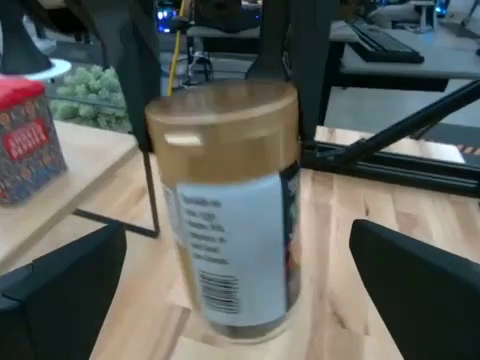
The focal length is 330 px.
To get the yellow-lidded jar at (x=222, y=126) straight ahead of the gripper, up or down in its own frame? It's up.
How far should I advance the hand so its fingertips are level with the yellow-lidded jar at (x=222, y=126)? 0.7 cm ahead.
